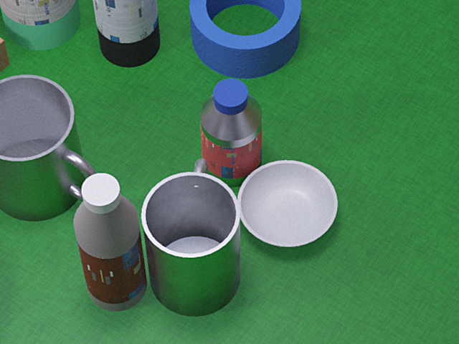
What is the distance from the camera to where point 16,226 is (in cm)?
131.5

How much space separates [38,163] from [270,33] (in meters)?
0.271

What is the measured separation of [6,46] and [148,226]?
30.4 centimetres

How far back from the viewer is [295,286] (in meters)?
1.279

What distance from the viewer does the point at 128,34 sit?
1.361 m

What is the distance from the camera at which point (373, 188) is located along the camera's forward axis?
133.1 centimetres

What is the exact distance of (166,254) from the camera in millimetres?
1176

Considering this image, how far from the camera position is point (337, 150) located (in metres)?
1.353

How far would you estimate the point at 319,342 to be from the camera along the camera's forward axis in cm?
125.0

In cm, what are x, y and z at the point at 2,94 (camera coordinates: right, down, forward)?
(-20.3, -6.9, 128.6)

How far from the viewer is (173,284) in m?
1.220

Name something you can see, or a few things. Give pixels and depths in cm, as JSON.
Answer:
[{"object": "bowl", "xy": [287, 203], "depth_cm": 131.9}, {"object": "bottle", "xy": [231, 132], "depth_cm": 126.3}]

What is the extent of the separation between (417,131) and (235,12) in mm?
225

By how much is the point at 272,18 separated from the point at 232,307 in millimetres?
323

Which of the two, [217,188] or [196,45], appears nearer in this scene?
[217,188]

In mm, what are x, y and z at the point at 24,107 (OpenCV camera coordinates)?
(-187, -59, 1313)

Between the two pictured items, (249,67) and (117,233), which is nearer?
(117,233)

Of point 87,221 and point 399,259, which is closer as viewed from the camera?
point 87,221
